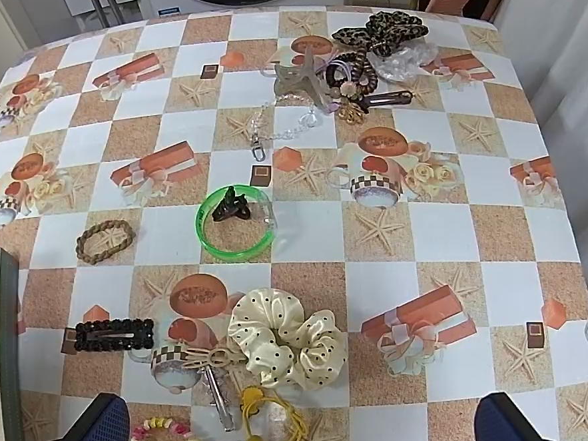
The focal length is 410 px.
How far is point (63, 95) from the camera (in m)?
0.45
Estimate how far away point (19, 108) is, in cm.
45.2
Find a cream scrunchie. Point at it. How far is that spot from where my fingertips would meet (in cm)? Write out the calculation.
Where the fingertips would meet: pixel (303, 393), depth ≈ 12.9 cm
Cream scrunchie: pixel (305, 354), depth ≈ 30.7 cm
Forward = object depth - fingertip depth = 30.7 - 12.9 = 17.8 cm
Right of the fingertips ≈ 0.3 cm
Down from the fingertips ≈ 1.9 cm
Distance = √(forward² + right² + down²) = √(17.8² + 0.3² + 1.9²) = 17.9 cm
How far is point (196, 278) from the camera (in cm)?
36.5
